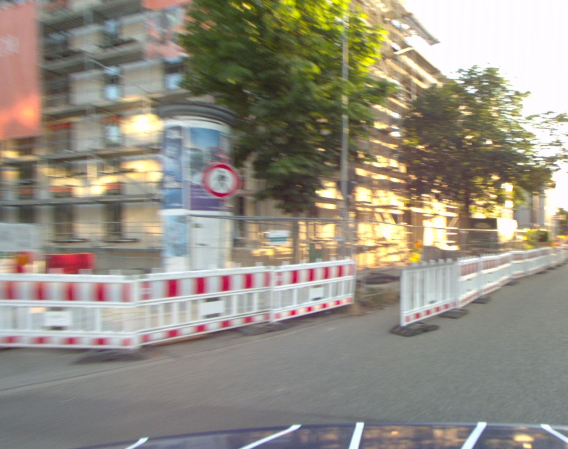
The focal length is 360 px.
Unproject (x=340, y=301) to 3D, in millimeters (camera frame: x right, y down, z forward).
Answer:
(1375, 1780, 8155)

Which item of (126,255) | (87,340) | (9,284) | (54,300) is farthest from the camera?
(126,255)

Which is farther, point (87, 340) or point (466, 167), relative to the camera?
point (466, 167)

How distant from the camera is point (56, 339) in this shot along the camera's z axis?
626cm

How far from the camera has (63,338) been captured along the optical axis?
6.32 m

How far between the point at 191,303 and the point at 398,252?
48.4 feet

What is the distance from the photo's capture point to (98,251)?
1883cm

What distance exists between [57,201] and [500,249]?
21388mm

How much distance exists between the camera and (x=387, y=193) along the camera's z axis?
2110cm

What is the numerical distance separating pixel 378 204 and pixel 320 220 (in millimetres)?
8254

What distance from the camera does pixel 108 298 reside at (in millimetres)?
5193

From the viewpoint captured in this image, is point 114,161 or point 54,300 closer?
point 54,300

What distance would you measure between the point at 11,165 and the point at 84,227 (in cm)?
490

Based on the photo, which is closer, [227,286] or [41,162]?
[227,286]

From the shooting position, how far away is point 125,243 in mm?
17820

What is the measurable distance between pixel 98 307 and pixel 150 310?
0.58 meters

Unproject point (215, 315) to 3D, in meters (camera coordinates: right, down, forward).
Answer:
(-0.98, 1.45, 6.01)

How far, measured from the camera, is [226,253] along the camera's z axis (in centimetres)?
813

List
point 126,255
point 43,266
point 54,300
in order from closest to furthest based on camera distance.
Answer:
point 54,300
point 43,266
point 126,255

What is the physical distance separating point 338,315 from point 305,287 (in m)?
1.33

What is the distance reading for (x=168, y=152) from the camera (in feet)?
25.4

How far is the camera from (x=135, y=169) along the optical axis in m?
17.9

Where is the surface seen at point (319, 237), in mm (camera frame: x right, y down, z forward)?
(1875, 611, 17076)
